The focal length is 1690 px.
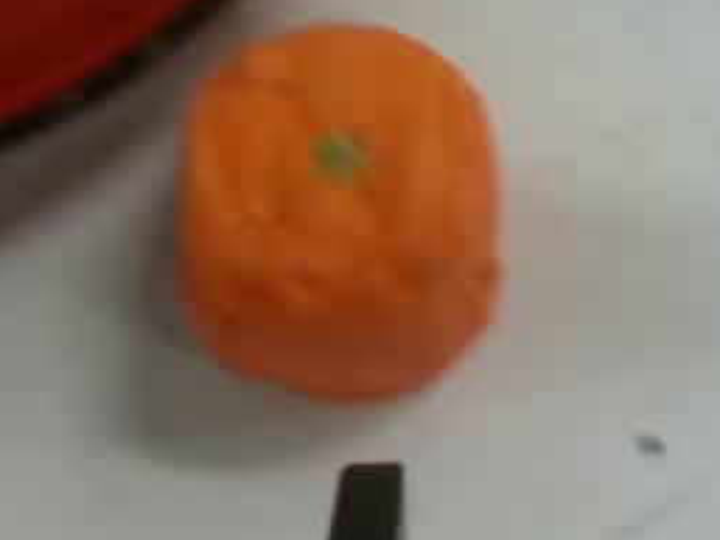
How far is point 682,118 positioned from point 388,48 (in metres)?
0.07

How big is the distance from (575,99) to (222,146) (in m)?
0.08

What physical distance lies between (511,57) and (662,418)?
0.07m

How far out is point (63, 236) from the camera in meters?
0.32

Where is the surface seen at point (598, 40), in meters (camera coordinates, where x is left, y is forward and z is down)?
(-0.045, 0.316, -0.043)

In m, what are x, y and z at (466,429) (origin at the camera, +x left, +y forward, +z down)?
(-0.019, 0.302, 0.029)

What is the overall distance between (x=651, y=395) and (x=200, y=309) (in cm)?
8.4

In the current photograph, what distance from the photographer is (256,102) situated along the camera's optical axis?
10.58 inches

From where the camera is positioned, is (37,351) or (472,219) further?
(37,351)

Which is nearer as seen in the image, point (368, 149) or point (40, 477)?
point (368, 149)

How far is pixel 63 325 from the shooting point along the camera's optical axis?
31.3cm

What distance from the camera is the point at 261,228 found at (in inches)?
10.31

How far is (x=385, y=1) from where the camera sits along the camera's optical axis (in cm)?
32.2

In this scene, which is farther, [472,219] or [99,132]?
[99,132]

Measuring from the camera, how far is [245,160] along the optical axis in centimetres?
26.5

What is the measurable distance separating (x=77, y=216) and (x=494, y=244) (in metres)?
0.08

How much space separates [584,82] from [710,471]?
0.08m

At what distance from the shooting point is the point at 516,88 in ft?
1.03

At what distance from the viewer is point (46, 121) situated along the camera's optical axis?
0.29 meters

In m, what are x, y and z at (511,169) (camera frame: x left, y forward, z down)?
(-0.028, 0.312, -0.019)

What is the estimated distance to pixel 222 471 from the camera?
305mm
